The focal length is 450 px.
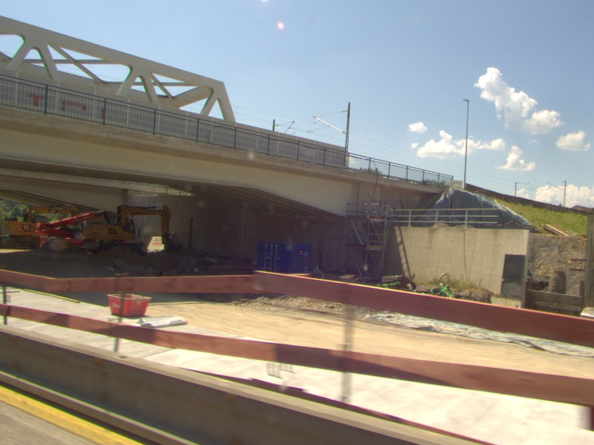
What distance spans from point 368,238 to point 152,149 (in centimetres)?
1690

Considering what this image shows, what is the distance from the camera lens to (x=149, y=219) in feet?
166

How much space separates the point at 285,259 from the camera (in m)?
28.9

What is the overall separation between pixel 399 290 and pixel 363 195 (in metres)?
9.65

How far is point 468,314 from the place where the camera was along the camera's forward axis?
23670 millimetres

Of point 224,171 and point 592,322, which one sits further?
point 224,171

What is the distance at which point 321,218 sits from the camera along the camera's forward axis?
36520mm

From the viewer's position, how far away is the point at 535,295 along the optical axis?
25.3m

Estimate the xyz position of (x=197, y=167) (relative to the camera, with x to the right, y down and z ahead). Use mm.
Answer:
(-5653, -3064, 26860)

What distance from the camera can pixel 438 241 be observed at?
95.5ft

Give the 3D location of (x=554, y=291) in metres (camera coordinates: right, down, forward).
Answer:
(15.64, 4.04, 25.56)

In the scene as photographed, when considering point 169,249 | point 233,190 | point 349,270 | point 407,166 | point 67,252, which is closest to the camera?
point 233,190

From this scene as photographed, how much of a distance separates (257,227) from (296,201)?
10.6m

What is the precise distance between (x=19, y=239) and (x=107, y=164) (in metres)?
27.7

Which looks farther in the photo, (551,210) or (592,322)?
(551,210)

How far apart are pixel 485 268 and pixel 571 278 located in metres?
7.02

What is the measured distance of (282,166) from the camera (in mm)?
28716

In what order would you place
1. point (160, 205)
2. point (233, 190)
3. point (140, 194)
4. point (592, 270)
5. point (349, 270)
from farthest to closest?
point (140, 194), point (160, 205), point (349, 270), point (233, 190), point (592, 270)

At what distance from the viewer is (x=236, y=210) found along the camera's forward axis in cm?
4249

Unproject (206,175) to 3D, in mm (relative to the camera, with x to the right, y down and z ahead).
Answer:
(-5225, -2668, 27232)

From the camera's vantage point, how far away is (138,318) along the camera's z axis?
11712 mm

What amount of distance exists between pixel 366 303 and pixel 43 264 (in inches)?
750

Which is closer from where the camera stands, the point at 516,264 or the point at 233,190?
the point at 516,264
